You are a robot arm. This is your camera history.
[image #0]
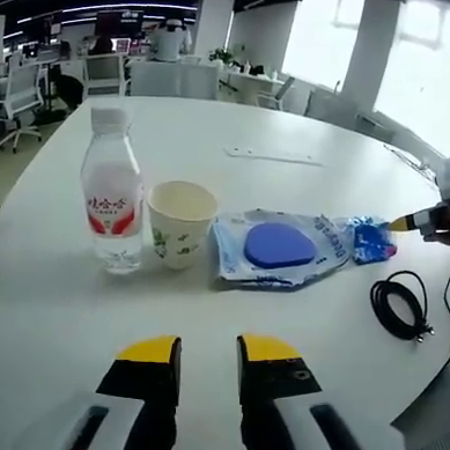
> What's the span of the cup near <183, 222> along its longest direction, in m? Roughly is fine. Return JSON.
{"answer_m": 0.09}
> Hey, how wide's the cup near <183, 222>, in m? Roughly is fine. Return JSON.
{"answer_m": 0.06}
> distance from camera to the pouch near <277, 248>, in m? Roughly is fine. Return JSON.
{"answer_m": 0.32}
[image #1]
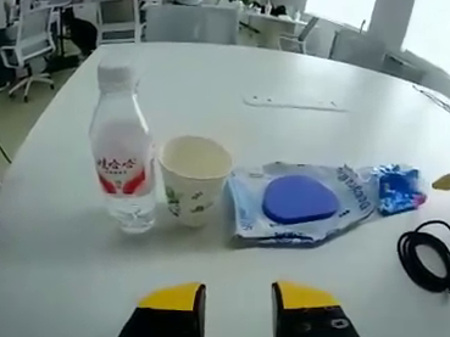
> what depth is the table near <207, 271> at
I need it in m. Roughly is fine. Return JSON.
{"answer_m": 0.24}
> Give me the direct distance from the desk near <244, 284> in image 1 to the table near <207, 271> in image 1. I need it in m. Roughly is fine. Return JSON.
{"answer_m": 0.04}
